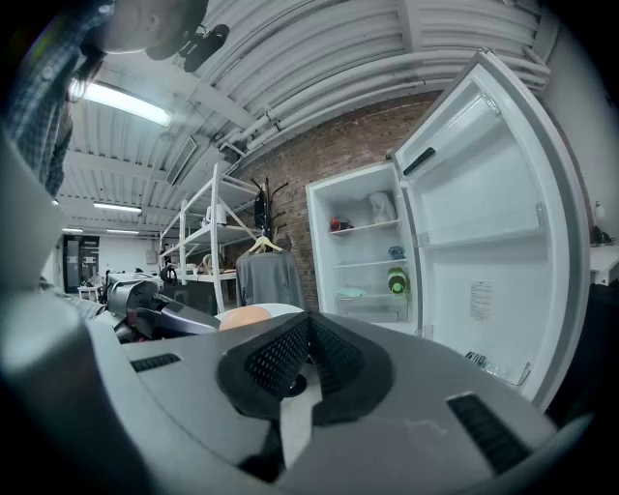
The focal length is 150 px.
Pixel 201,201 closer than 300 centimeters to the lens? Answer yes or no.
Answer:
Yes
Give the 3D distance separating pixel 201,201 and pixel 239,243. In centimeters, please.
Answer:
68.9 centimeters or so.
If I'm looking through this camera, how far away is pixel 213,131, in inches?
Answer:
I'd say 55.7 inches.
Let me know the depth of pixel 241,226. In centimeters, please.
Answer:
Looks like 136.3 centimeters.
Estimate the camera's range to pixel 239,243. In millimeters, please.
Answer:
1800 millimeters or so.
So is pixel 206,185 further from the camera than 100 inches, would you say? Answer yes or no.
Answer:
No
